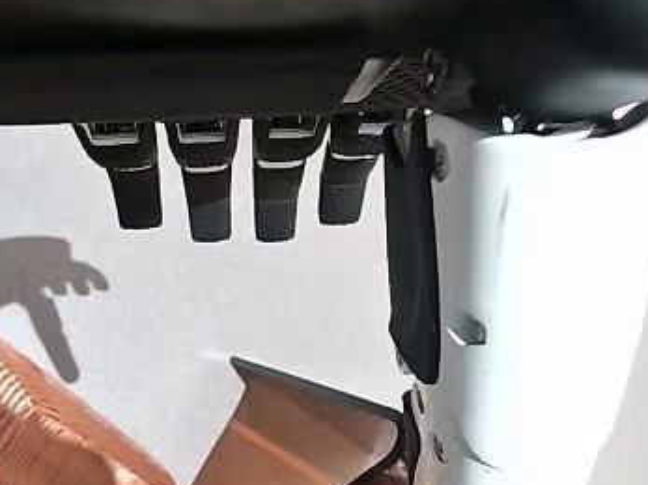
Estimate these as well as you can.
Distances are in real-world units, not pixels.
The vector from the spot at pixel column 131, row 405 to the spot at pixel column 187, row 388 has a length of 71 millimetres.
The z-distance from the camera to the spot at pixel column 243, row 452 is 719 millimetres.
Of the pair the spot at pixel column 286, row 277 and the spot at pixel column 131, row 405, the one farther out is the spot at pixel column 286, row 277.
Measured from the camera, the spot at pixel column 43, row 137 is 676 millimetres away.
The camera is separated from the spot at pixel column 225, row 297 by 759 millimetres.
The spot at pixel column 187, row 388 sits 704 millimetres from the camera.
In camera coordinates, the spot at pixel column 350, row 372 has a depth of 837 millimetres.
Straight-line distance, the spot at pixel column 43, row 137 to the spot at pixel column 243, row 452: 443 millimetres.
